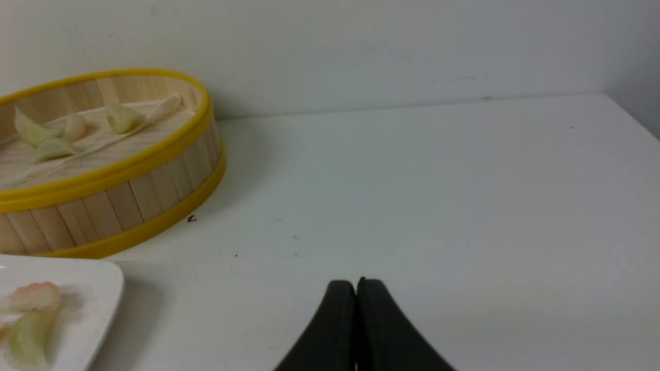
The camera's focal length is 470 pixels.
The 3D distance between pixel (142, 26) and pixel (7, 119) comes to 168 millimeters.
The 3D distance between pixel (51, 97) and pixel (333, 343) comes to 542 millimeters.
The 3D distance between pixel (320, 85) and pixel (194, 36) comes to 147 millimeters.
